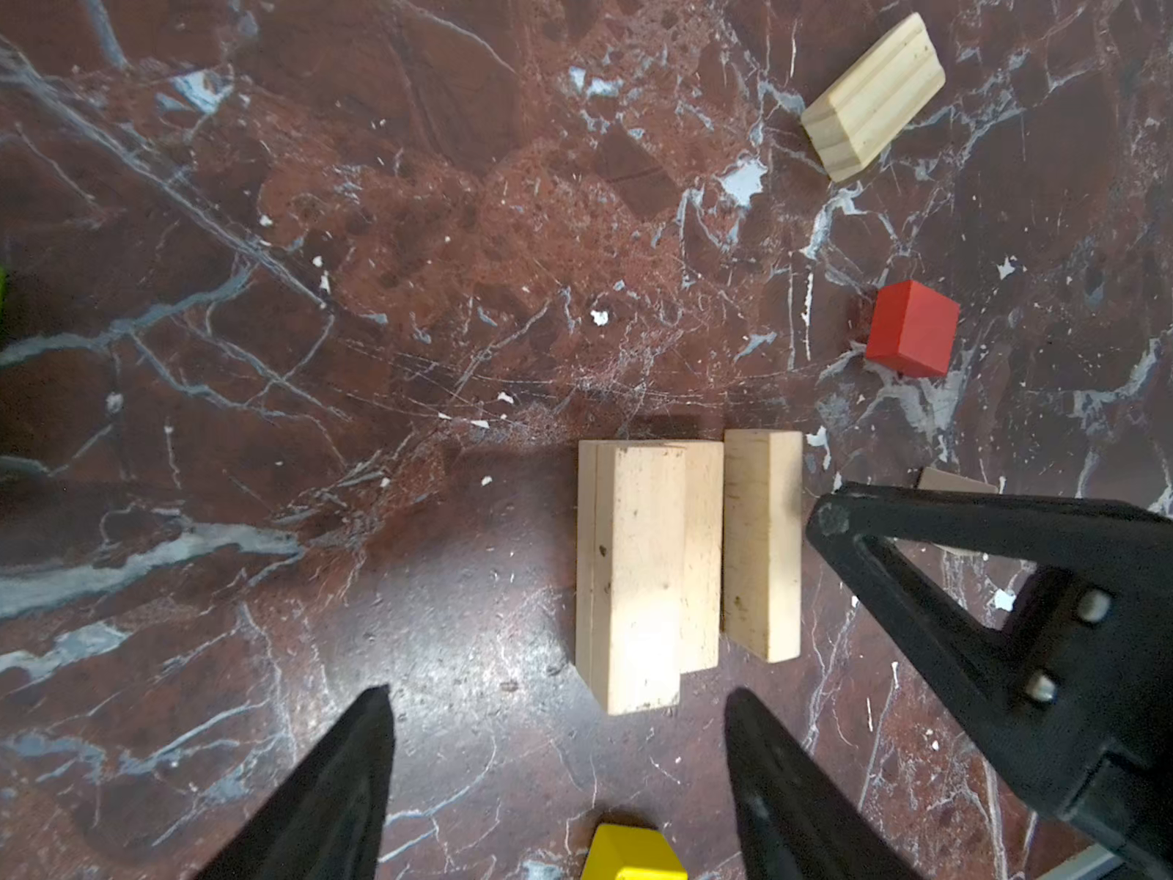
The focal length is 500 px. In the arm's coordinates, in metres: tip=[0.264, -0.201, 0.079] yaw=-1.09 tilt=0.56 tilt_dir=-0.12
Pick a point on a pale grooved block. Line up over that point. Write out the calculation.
Pale grooved block: at (872, 96)
Spot straight below the gripper: (485, 602)
Offset right in the picture ~ 0.144 m
Offset up in the picture ~ 0.173 m
Picture right, in the arm's axes = (cos(yaw), sin(yaw)) = (cos(-1.09), sin(-1.09)) = (0.462, -0.887)
Picture up, in the arm's axes = (-sin(yaw), cos(yaw)) = (0.887, 0.462)
Move = offset right * picture right + offset up * picture up = 0.144 * (0.462, -0.887) + 0.173 * (0.887, 0.462) = (0.220, -0.048) m
Goal = tip + move = (0.264, -0.201) + (0.220, -0.048) = (0.484, -0.249) m
Distance to move = sqrt(0.220**2 + (-0.048)**2) = 0.225 m
Already lined up (within 0.02 m)? 0.225 >= 0.02, so no
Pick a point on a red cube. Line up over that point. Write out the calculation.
Red cube: at (913, 328)
Spot straight below the gripper: (485, 602)
Offset right in the picture ~ 0.171 m
Offset up in the picture ~ 0.091 m
Picture right, in the arm's axes = (cos(yaw), sin(yaw)) = (cos(-1.09), sin(-1.09)) = (0.462, -0.887)
Picture up, in the arm's axes = (-sin(yaw), cos(yaw)) = (0.887, 0.462)
Move = offset right * picture right + offset up * picture up = 0.171 * (0.462, -0.887) + 0.091 * (0.887, 0.462) = (0.160, -0.110) m
Goal = tip + move = (0.264, -0.201) + (0.160, -0.110) = (0.424, -0.311) m
Distance to move = sqrt(0.160**2 + (-0.110)**2) = 0.194 m
Already lined up (within 0.02 m)? 0.194 >= 0.02, so no
